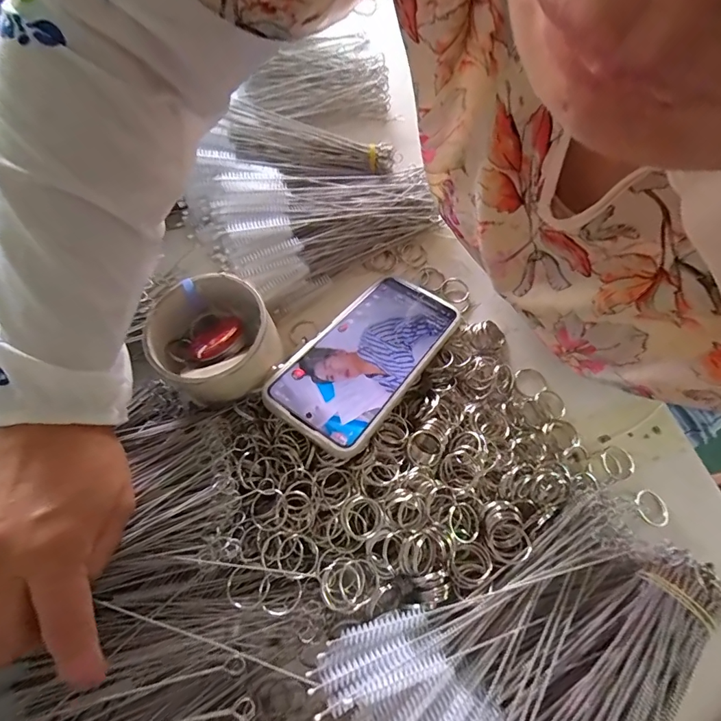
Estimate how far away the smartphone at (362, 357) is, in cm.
31.5
